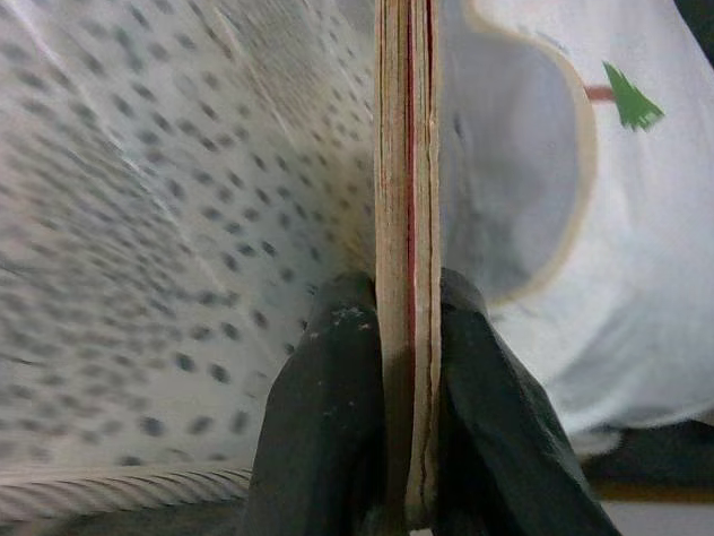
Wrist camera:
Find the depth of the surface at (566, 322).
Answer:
20.3 cm
